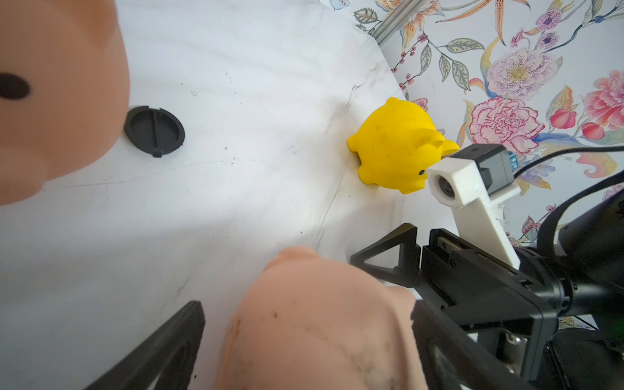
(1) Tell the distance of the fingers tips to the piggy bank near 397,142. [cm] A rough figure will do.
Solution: 22 centimeters
